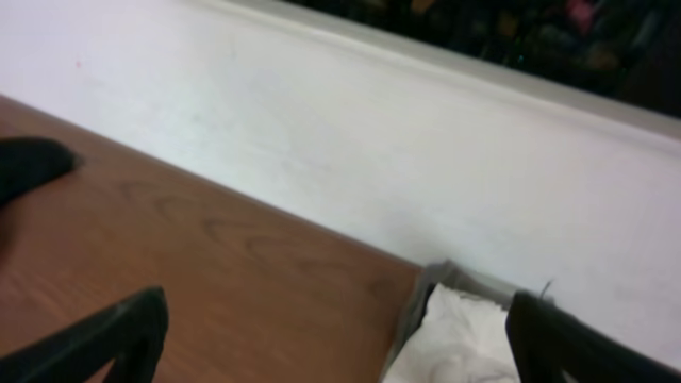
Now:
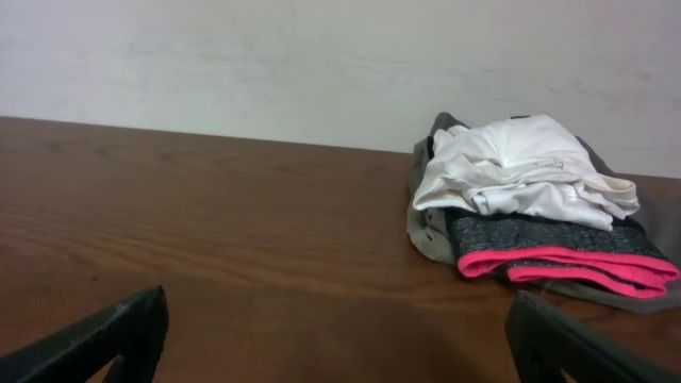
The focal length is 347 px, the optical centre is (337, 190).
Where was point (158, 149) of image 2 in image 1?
[204, 211]
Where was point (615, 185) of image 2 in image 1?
out of view
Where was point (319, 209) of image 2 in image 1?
[316, 330]
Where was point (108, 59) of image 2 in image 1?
[177, 119]
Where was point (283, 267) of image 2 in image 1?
out of view
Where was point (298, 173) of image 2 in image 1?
[311, 276]
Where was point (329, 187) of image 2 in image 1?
[331, 302]
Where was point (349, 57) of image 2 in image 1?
[381, 185]
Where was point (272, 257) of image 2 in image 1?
out of view
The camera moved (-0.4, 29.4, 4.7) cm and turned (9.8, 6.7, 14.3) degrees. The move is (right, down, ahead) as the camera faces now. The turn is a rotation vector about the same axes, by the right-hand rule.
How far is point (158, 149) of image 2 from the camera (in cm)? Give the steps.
Same point in image 1: (204, 211)
Lens distortion: small
With the camera's turn undone = (204, 211) rotated by (-9.8, -6.7, -14.3) degrees = (168, 315)
Parallax in y = 315 - 149 = 166 px
Pixels from centre = 315 - 190 = 125 px
Depth = (focal length * move down - pixels from centre * move ahead) / parallax = (347 * 29.4 - 125 * 4.7) / 166 = (10201.8 - 587.5) / 166 = 9614.3 / 166 = 57.9 cm
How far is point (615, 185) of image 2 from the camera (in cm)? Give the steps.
Same point in image 1: out of view, so can't triangulate
Depth: about 34.4 cm
